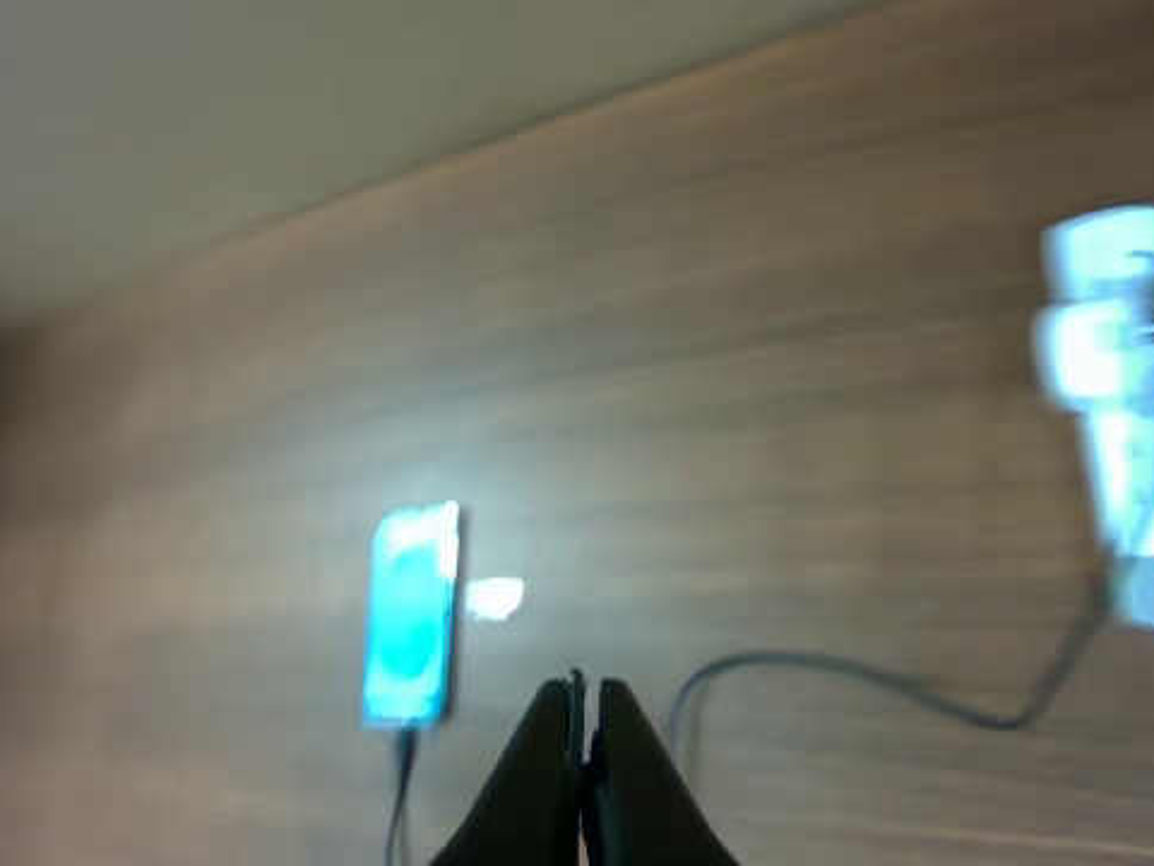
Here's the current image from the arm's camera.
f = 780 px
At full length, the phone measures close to 5.9 inches.
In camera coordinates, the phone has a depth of 22.2 inches.
